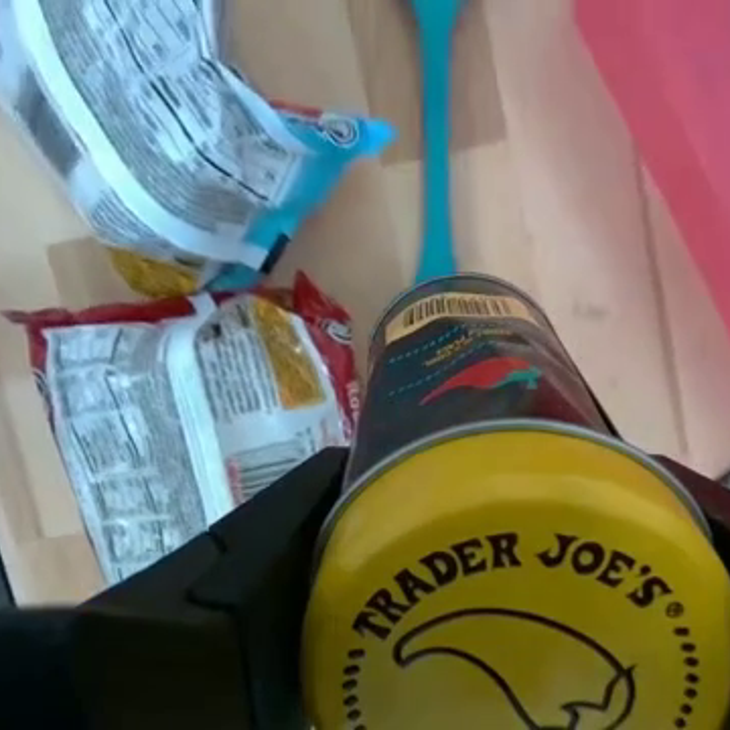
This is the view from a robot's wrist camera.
(1) In the horizontal range covered by the blue ramen pack at (118, 102) and the teal spoon at (436, 142), is the blue ramen pack at (118, 102) at the right or left end?
Solution: left
(2) Seen from the camera, does reaching the seasoning jar at (483, 509) from its right put the hand between the red ramen pack at (191, 414) and the seasoning jar at (483, 509)?
Solution: no
(3) If an ultrasonic sensor beside the lens pinged both, which echo would return first: the seasoning jar at (483, 509) or the blue ramen pack at (118, 102)?
Solution: the seasoning jar
(4) If the image were flipped vertically, which would be further left, the red ramen pack at (191, 414) or the seasoning jar at (483, 509)?
Solution: the red ramen pack
(5) To move the blue ramen pack at (118, 102) closer to the middle of the picture, which way would it have to go, left or right?
Solution: right
